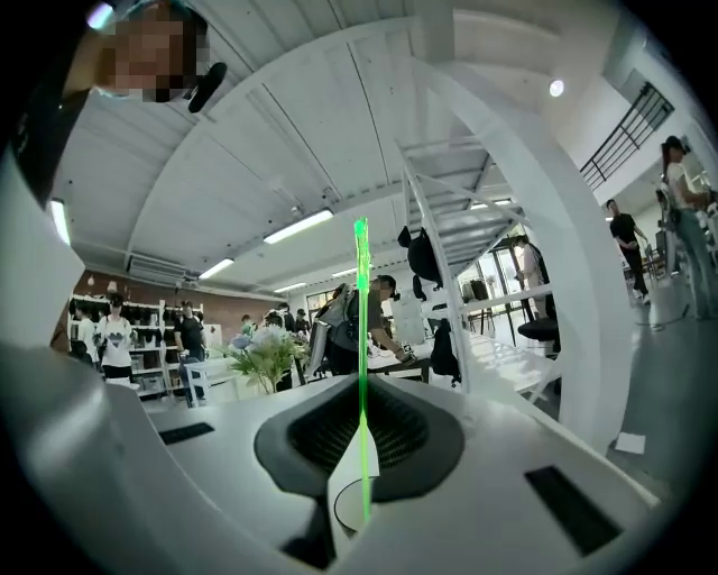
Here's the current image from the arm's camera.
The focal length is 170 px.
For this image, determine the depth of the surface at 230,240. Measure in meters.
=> 2.842
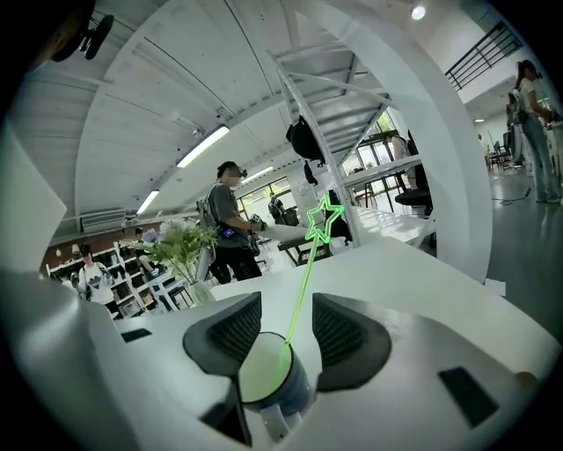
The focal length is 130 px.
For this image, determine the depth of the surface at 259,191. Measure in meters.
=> 4.802
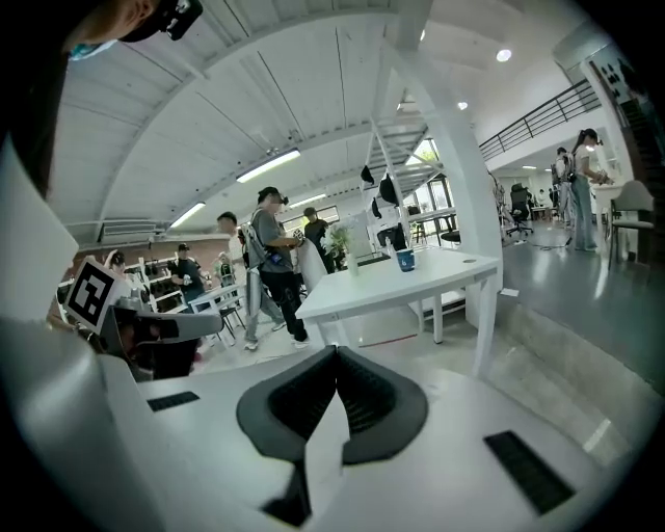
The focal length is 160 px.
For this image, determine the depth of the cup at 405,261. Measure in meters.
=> 0.649
